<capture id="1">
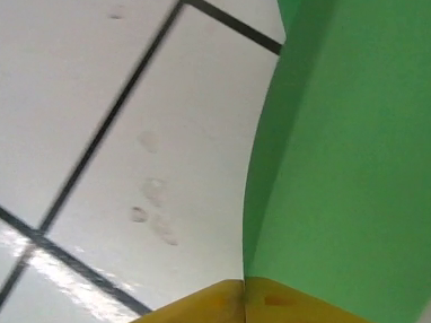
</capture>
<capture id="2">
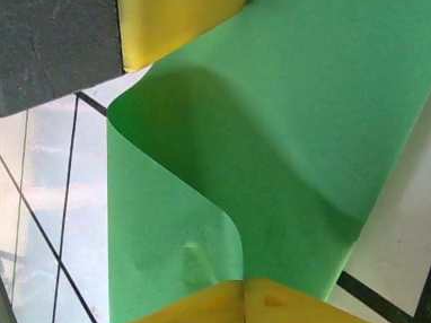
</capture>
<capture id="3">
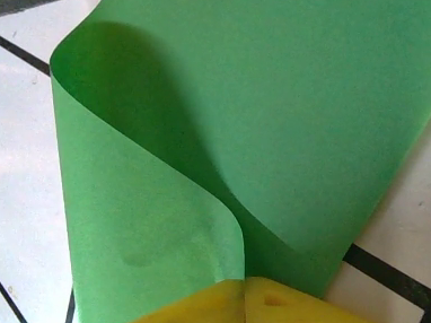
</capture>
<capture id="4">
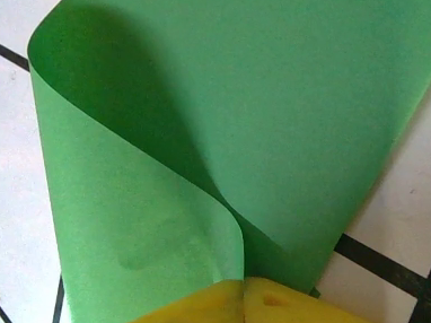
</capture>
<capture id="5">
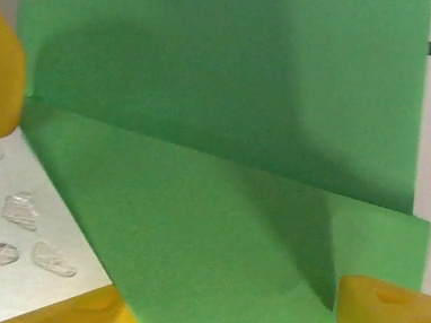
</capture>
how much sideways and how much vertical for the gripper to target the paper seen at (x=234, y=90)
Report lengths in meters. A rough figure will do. 0.00 m left, 0.03 m up
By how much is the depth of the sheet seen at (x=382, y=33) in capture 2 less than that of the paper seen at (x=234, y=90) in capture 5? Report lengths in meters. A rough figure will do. 0.02 m
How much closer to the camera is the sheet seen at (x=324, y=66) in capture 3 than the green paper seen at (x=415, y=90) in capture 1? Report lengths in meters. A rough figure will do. 0.06 m
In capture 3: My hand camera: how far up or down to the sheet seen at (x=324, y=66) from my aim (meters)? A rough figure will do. 0.05 m up
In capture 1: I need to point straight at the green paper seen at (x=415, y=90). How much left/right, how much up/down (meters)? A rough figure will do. 0.06 m right, 0.02 m up
